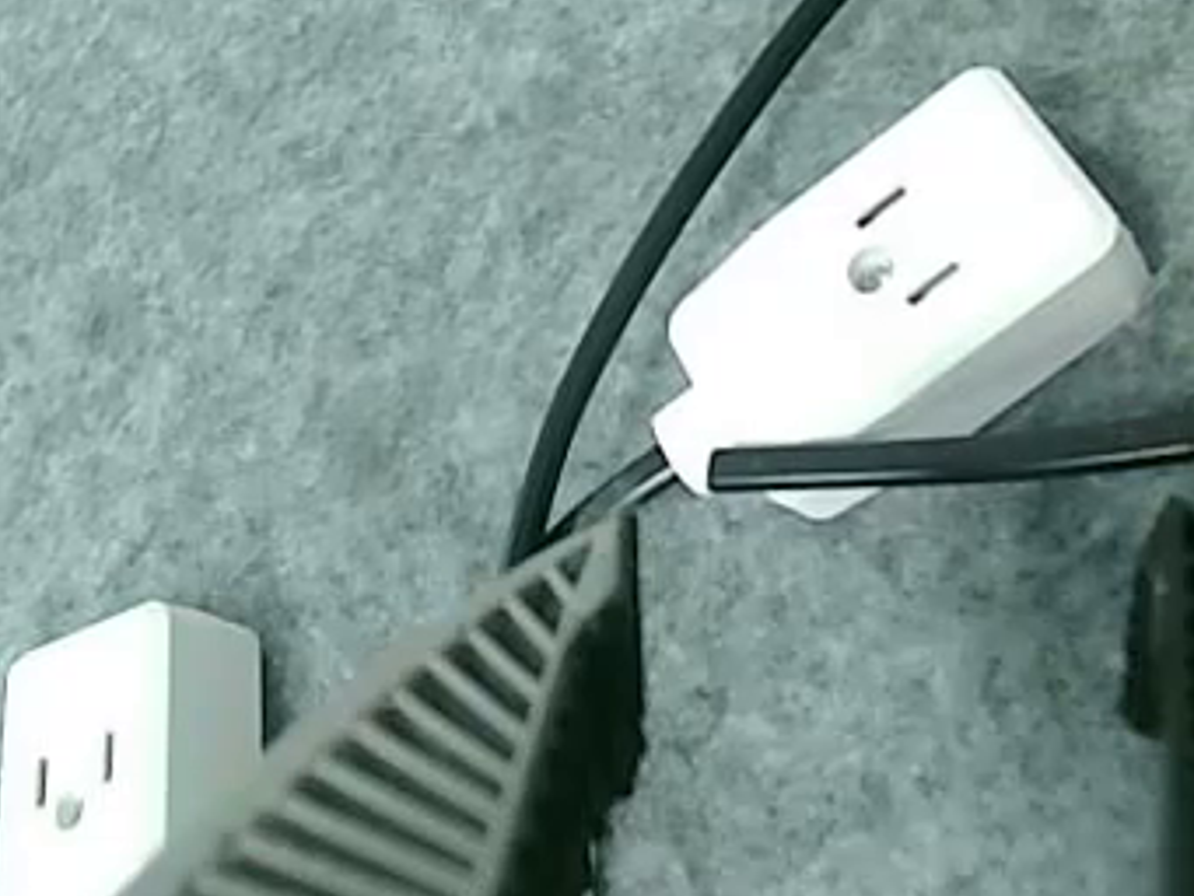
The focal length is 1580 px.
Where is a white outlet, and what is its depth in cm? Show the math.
Pixel: (957, 260)
Opposite edges: (681, 473), (1079, 169)
Apparent size = sqrt((1079 - 681)^2 + (473 - 169)^2) = 501 px
Actual size: about 5.5 cm
Depth = focal length * actual size / apparent size = 1580 * 5.5 / 501 = 17.3 cm
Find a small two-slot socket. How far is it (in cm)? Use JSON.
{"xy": [870, 267], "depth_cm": 17.8}
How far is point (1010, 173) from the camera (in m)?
0.172
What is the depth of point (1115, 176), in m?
0.187
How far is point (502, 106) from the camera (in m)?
0.240
